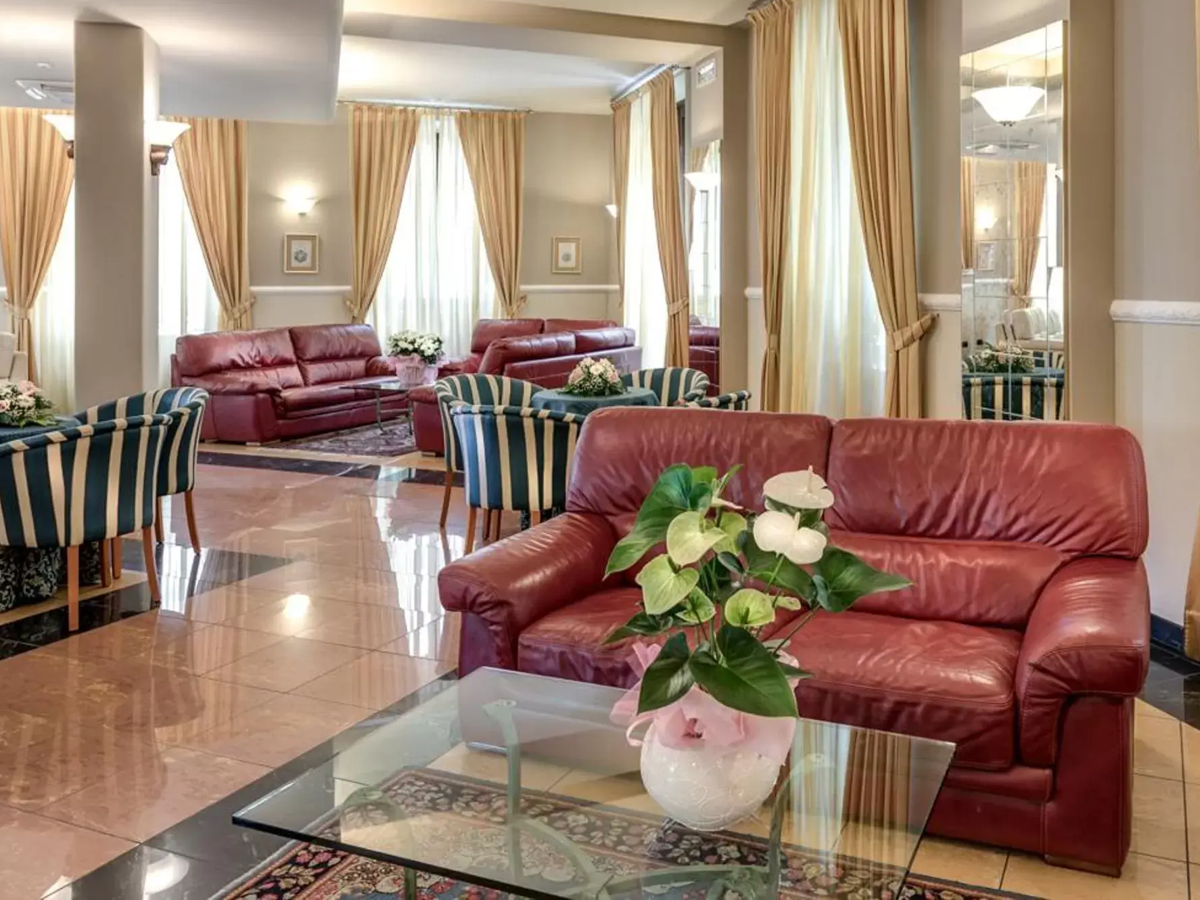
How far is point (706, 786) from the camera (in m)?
1.789
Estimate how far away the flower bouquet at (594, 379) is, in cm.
647.3
